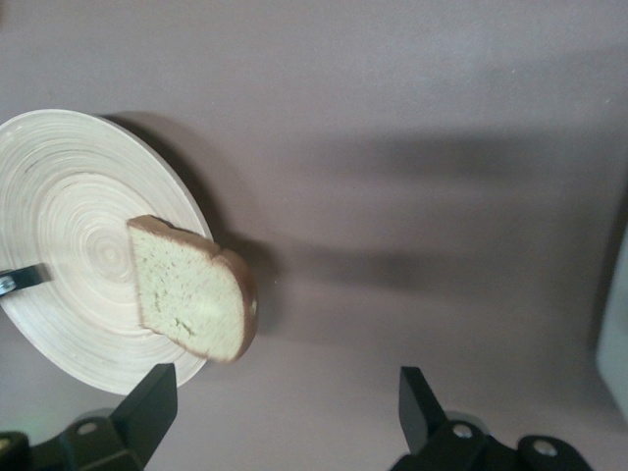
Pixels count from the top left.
Question: How far past the fingertips, in the pointing direction, is the bread, in centimetres? Tell me briefly.
Answer: Roughly 16.2 centimetres ahead of the tips.

Question: How far left/right must the TCP travel to sit in line with the bread, in centimetres? Tell me briefly.
Answer: About 9.4 centimetres to the left, I think.

